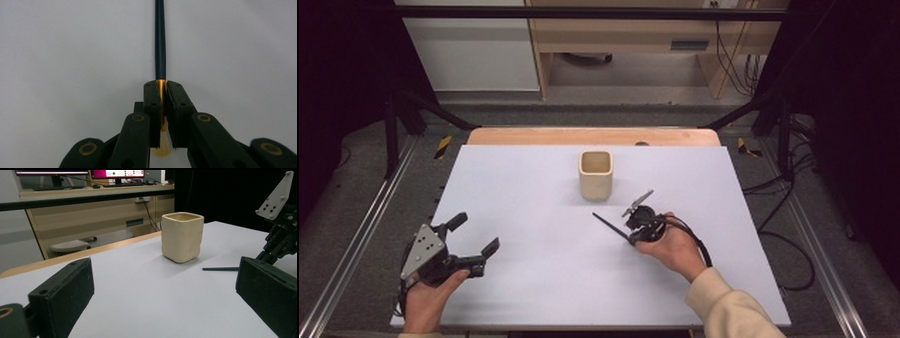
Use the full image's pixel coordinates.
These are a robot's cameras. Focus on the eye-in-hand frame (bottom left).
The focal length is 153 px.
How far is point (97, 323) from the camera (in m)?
0.23
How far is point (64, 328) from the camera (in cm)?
6.3
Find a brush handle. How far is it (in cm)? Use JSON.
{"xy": [220, 269], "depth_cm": 34.3}
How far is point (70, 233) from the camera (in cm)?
137.2
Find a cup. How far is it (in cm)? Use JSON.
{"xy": [182, 236], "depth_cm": 33.6}
